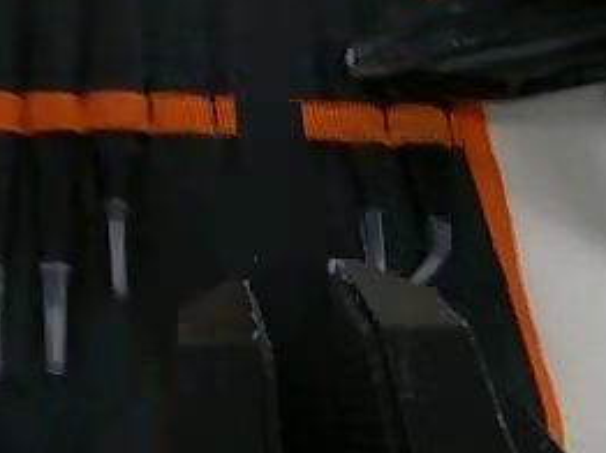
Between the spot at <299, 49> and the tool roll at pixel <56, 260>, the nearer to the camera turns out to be the tool roll at pixel <56, 260>.
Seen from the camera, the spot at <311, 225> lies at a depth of 0.227 metres.
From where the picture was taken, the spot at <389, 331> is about 0.076 metres away.
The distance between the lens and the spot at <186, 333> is 0.076 metres.
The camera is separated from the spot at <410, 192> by 0.243 metres.
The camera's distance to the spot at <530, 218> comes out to 0.249 metres.
